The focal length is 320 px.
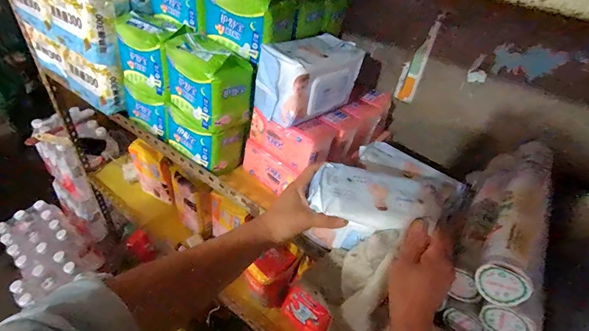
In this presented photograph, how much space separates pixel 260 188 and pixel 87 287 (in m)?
0.294

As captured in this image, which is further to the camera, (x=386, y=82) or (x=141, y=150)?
(x=141, y=150)

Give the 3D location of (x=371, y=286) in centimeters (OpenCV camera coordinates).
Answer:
(8.8, 13.8, 36.4)

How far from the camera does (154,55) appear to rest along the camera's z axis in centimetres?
51.8

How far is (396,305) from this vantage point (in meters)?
0.330

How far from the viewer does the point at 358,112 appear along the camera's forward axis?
1.784 feet

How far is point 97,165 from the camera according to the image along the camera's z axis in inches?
42.36

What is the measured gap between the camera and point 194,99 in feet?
1.613

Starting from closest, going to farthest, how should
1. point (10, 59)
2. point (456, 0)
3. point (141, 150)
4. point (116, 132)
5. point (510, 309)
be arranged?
point (510, 309) → point (456, 0) → point (141, 150) → point (116, 132) → point (10, 59)

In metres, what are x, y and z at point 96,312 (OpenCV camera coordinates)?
(-0.172, 0.128, 0.276)

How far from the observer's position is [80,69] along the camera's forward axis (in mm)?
632

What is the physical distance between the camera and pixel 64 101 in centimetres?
106.7

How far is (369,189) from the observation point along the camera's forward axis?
1.372 feet

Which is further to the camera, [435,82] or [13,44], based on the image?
[13,44]

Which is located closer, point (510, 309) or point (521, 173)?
point (510, 309)

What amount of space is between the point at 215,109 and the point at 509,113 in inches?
18.55

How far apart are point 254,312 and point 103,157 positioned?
28.87 inches

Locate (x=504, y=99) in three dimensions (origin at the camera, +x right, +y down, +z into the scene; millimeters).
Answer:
(339, -106, 514)

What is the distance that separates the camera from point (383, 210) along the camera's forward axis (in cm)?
40.5

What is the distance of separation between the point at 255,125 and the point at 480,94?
37.9 centimetres

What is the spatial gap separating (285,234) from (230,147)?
21.1 cm

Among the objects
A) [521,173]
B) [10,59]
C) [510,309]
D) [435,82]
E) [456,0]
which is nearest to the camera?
[510,309]

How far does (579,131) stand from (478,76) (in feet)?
0.547
